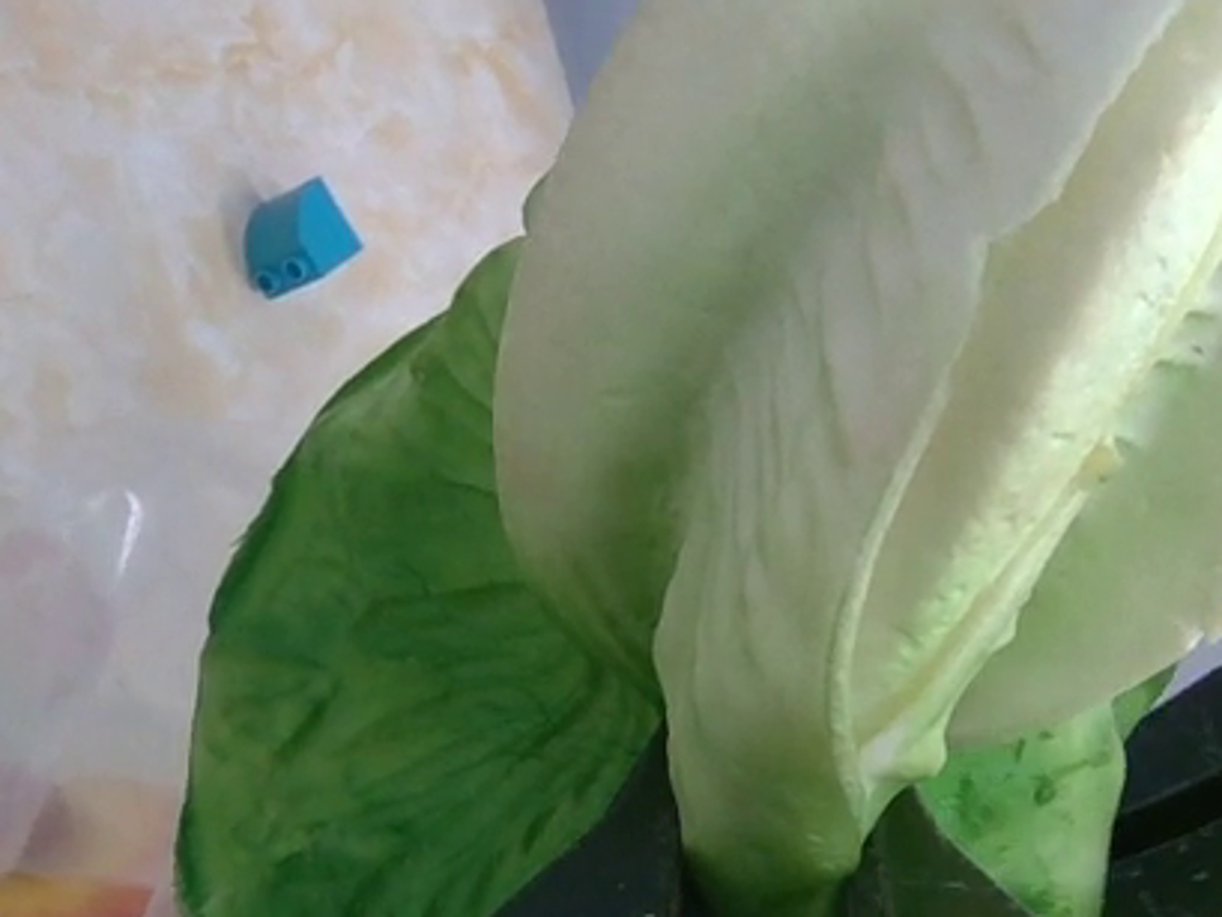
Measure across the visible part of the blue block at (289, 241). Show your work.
True size ≈ 4.2 cm
Edges: (245, 264), (341, 216)
Apparent size = √((341 - 245)² + (264 - 216)²) = 107 px
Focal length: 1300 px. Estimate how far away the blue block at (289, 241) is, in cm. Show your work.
Distance = focal length × true size / apparent size = 1300 × 4.2 / 107 = 51.0 cm
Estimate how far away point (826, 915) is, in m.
0.100
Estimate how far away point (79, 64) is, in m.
0.450
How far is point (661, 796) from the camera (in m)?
0.114
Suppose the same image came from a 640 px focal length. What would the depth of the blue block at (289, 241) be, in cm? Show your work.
Distance = focal length × true size / apparent size = 640 × 4.2 / 107 = 25.1 cm
